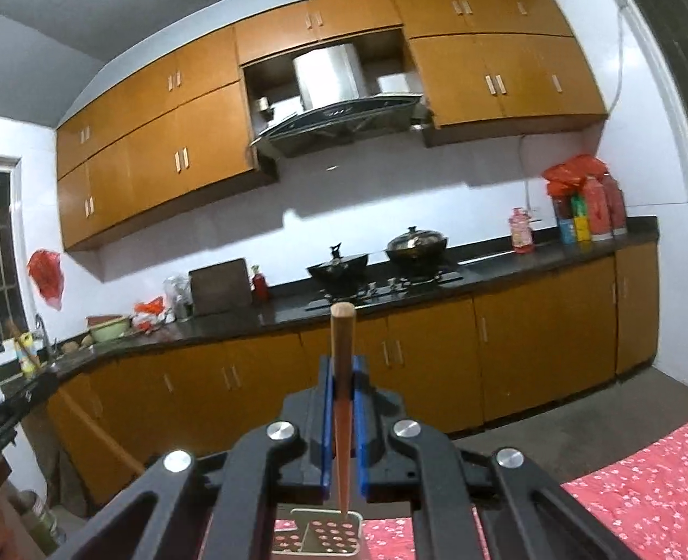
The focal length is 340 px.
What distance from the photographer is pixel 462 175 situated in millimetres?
1808

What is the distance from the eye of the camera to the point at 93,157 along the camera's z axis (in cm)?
164.7

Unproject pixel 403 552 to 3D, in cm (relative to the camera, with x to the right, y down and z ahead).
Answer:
(8.2, 37.0, 33.6)

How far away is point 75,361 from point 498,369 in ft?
7.13

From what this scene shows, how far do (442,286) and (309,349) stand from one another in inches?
24.74

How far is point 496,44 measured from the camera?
4.377 ft

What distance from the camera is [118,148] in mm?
1619

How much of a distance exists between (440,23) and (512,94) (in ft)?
1.81

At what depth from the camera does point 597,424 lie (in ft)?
3.64

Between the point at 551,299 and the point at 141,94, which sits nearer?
the point at 551,299

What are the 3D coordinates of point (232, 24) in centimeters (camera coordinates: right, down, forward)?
(-64.9, -149.6, 145.3)

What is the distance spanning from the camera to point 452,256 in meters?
1.86

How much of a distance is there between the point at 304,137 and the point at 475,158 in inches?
39.51

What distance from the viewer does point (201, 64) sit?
4.919 ft

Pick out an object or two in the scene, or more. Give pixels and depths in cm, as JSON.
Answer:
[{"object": "countertop bottles", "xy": [583, 212], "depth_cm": 154.7}]

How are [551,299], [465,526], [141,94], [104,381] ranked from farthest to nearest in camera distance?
[141,94], [104,381], [551,299], [465,526]

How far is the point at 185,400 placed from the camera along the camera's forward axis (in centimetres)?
153.4

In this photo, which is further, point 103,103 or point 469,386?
point 103,103
